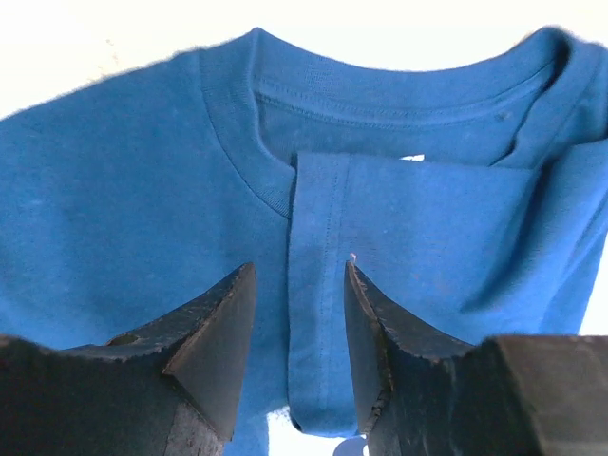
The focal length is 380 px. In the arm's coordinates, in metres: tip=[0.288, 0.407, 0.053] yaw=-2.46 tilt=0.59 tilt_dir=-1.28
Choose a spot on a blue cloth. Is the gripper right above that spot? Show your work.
Blue cloth: pixel (252, 147)
Spot straight below the gripper: (284, 243)
Offset right in the picture ≈ -0.013 m
Offset up in the picture ≈ 0.046 m
Picture right, in the arm's axes = (cos(yaw), sin(yaw)) = (cos(-2.46), sin(-2.46)) = (-0.777, -0.630)
Picture up, in the arm's axes = (-sin(yaw), cos(yaw)) = (0.630, -0.777)
Move = offset right · picture right + offset up · picture up = -0.013 · (-0.777, -0.630) + 0.046 · (0.630, -0.777) = (0.039, -0.028) m
New position = tip + move = (0.288, 0.407) + (0.039, -0.028) = (0.327, 0.379) m
Length of the move = √(0.039² + (-0.028)²) = 0.048 m
Lined up (within 0.02 m)? 0.048 ≥ 0.02, so no
